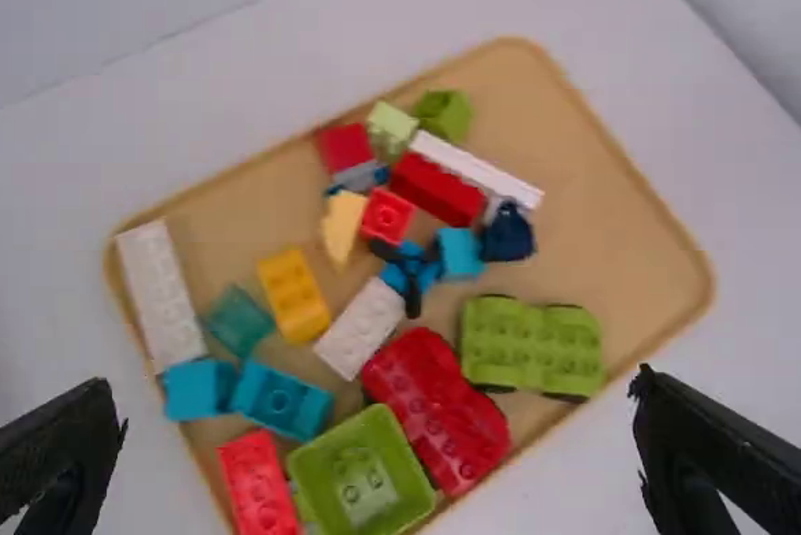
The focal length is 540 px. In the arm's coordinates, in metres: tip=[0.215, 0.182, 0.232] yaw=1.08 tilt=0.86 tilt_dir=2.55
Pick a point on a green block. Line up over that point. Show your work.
Green block: pixel (358, 476)
Going straight down, the gripper lands at: (329, 426)
Error right in the image ≈ 0.019 m
Error up in the image ≈ -0.027 m
Image right, in the arm's axes = (cos(yaw), sin(yaw)) = (cos(1.08), sin(1.08)) = (0.471, 0.882)
Image up, in the arm's axes = (-sin(yaw), cos(yaw)) = (-0.882, 0.471)
Move = error right · image right + error up · image up = 0.019 · (0.471, 0.882) + (-0.027) · (-0.882, 0.471) = (0.033, 0.004) m
New position = tip + move = (0.215, 0.182) + (0.033, 0.004) = (0.248, 0.186) m
Distance to move = √(0.033² + 0.004²) = 0.033 m
Already lined up (within 0.02 m)? 0.033 ≥ 0.02, so no
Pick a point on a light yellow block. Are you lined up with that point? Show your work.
Light yellow block: pixel (346, 205)
Going straight down, the gripper lands at: (329, 426)
Error right in the image ≈ 0.007 m
Error up in the image ≈ 0.139 m
Image right, in the arm's axes = (cos(yaw), sin(yaw)) = (cos(1.08), sin(1.08)) = (0.471, 0.882)
Image up, in the arm's axes = (-sin(yaw), cos(yaw)) = (-0.882, 0.471)
Move = error right · image right + error up · image up = 0.007 · (0.471, 0.882) + 0.139 · (-0.882, 0.471) = (-0.119, 0.072) m
New position = tip + move = (0.215, 0.182) + (-0.119, 0.072) = (0.096, 0.254) m
Distance to move = √((-0.119)² + 0.072²) = 0.139 m
Lined up (within 0.02 m)? 0.139 ≥ 0.02, so no
